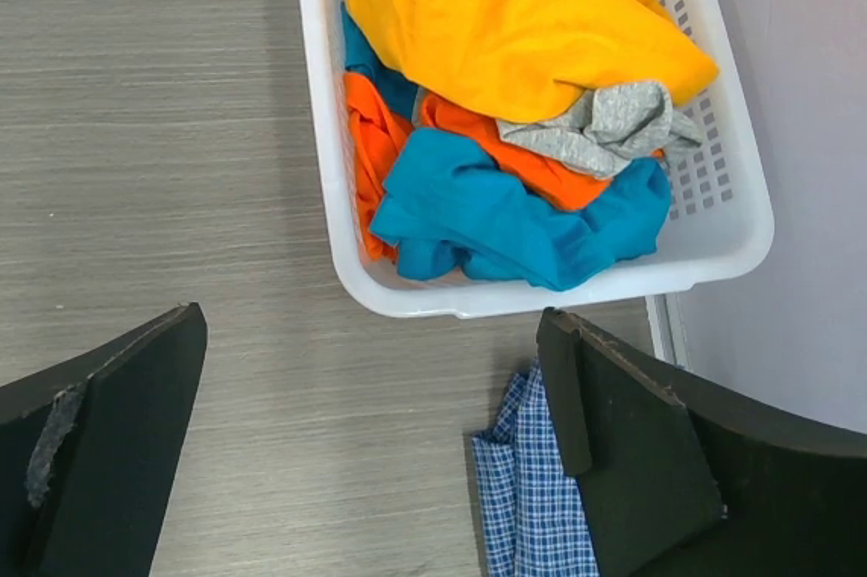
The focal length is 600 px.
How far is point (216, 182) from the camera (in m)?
0.425
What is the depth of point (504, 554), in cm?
37.3
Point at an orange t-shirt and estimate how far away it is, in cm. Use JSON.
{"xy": [568, 190], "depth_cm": 33.1}
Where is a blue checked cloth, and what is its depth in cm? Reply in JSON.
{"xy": [544, 574], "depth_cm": 35.7}
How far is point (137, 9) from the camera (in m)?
0.447
